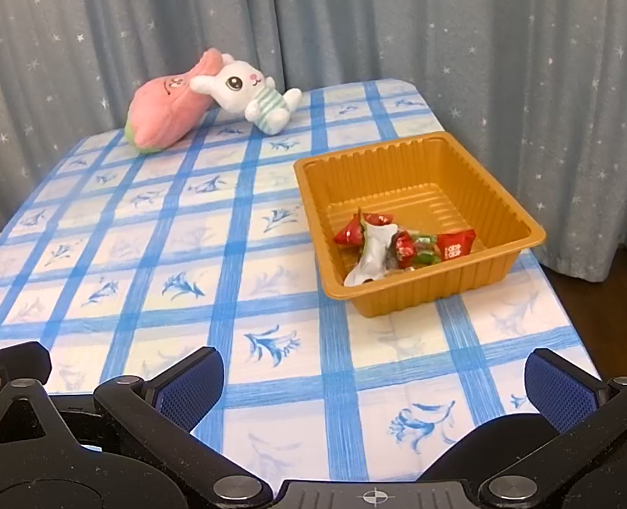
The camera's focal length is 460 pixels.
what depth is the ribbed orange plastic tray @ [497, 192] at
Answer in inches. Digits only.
18.6
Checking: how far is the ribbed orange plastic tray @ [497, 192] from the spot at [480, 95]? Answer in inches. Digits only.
26.7
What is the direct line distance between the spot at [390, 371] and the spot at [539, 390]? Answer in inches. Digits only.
11.8
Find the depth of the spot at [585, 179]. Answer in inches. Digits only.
46.5
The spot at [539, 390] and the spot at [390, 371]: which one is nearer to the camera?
spot at [539, 390]
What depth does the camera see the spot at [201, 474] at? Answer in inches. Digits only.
2.5
